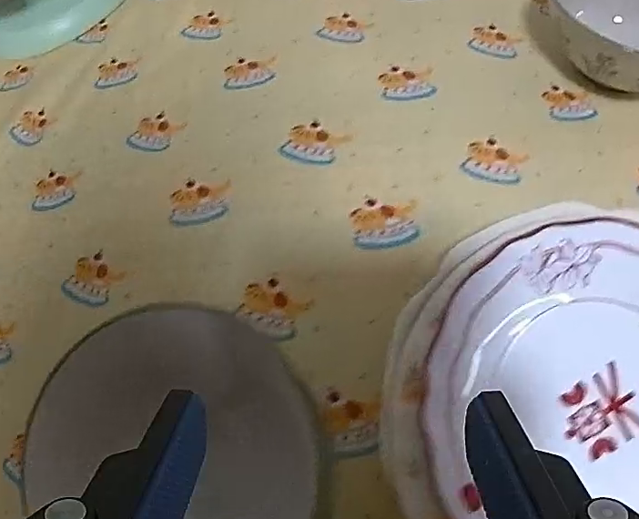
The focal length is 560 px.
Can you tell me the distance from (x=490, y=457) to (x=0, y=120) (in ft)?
1.523

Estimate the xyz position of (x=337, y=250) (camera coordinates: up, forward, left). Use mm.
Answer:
(5, 317, -10)

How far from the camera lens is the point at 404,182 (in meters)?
0.334

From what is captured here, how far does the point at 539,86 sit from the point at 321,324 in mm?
229

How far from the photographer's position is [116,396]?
0.202 m

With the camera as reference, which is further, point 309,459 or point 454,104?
point 454,104

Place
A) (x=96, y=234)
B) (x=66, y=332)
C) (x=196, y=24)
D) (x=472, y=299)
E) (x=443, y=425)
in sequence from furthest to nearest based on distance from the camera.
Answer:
(x=196, y=24), (x=96, y=234), (x=66, y=332), (x=472, y=299), (x=443, y=425)

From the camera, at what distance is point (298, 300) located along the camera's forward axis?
12.01 inches

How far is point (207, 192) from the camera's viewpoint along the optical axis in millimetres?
347

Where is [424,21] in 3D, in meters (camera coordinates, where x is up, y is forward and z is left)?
(0.185, 0.404, -0.081)

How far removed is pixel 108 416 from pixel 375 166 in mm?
218

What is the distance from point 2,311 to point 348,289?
22.4 cm

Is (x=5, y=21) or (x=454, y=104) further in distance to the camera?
(x=5, y=21)

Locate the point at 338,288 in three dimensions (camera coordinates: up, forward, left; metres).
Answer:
(-0.016, 0.305, -0.010)

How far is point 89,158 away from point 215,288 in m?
0.152

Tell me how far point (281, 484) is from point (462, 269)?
0.442 ft

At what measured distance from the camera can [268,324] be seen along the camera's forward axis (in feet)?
0.986

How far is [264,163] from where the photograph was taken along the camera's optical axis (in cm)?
35.4

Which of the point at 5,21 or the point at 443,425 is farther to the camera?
the point at 5,21

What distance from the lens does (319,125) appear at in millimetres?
364

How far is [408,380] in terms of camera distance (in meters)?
0.234

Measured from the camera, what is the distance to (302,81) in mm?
386

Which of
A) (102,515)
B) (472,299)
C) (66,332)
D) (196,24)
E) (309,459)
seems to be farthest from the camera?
(196,24)
